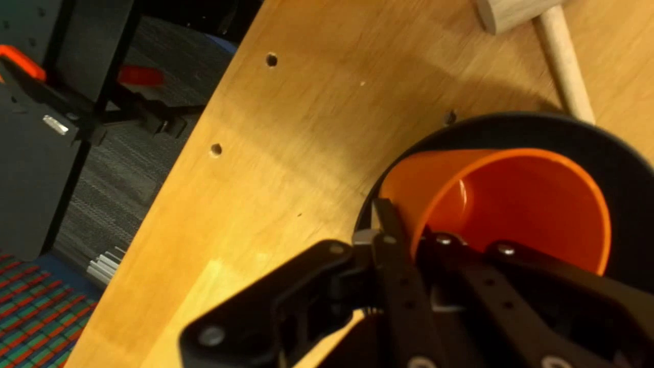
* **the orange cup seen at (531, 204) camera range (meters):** 0.182
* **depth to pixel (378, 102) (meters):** 0.268
